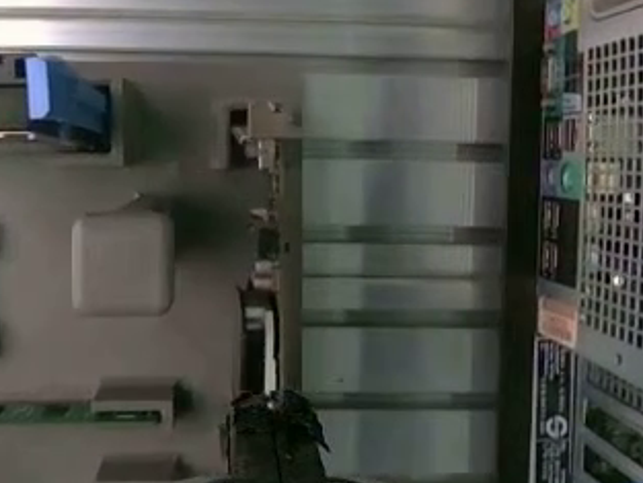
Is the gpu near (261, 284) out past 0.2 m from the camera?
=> yes
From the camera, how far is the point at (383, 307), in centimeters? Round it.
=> 39 cm
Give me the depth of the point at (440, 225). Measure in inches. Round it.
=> 15 in
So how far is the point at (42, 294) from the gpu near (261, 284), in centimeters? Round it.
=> 12 cm
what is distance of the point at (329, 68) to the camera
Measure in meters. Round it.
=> 0.38 m
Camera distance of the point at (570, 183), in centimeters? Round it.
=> 35 cm
